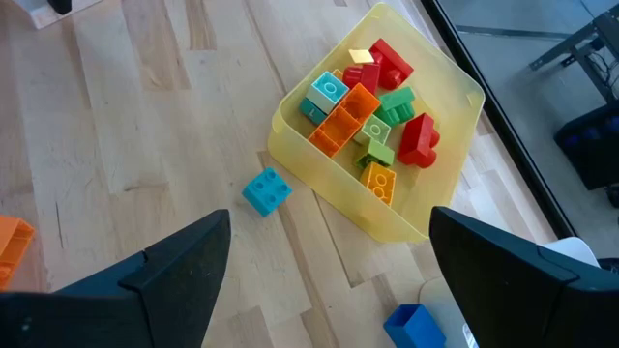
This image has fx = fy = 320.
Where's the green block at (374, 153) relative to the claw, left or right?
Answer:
right
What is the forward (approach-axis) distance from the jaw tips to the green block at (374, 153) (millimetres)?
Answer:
227
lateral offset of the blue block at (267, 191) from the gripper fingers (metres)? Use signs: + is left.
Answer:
0.048
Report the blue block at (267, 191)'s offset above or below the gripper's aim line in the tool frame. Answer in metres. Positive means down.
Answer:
0.060
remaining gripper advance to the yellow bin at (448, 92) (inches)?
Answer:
13.8
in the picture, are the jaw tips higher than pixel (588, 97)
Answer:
no
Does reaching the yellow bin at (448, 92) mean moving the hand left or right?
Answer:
right
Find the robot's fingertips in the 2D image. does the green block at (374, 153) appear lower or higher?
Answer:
higher
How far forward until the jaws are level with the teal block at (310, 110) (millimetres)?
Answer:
251
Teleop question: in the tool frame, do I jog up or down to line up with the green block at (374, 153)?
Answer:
down
